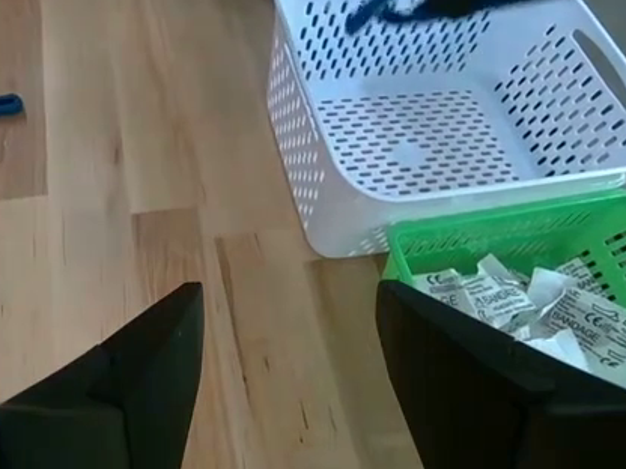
Q1. Distance of the green basket near (x=598, y=227) from the lens? Report lengths in cm.
A1. 27.4

Q2. The white basket near (x=447, y=116) right of the gripper? Return a boolean.
A2. True

Q3. Estimate how far the green basket near (x=598, y=227) sits to the left or right of the gripper tips. Report lengths in cm. Count left as positive.
A3. -18.6

Q4. If the gripper moves 48 centimetres in the direction it points, is it still short of the white basket near (x=447, y=116), or not? Return a boolean.
A4. False

